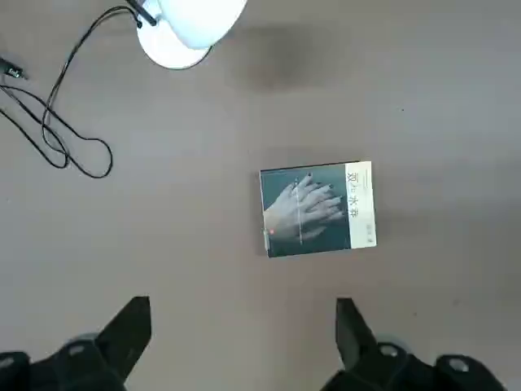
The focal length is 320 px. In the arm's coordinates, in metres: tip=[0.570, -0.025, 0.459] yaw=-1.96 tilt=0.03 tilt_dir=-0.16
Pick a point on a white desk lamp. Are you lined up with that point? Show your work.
White desk lamp: at (180, 30)
Where the gripper would land: (262, 203)
Gap right in the image ≈ -0.080 m
Gap up in the image ≈ 0.209 m
Image right, in the arm's axes = (cos(yaw), sin(yaw)) = (cos(-1.96), sin(-1.96)) = (-0.379, -0.925)
Image up, in the arm's axes = (-sin(yaw), cos(yaw)) = (0.925, -0.379)
Move = gap right × image right + gap up × image up = -0.080 × (-0.379, -0.925) + 0.209 × (0.925, -0.379) = (0.224, -0.005) m
Goal = tip + move = (0.570, -0.025) + (0.224, -0.005) = (0.794, -0.030) m
Length of the move = √(0.224² + (-0.005)²) = 0.224 m
Lined up (within 0.02 m)? 0.224 ≥ 0.02, so no
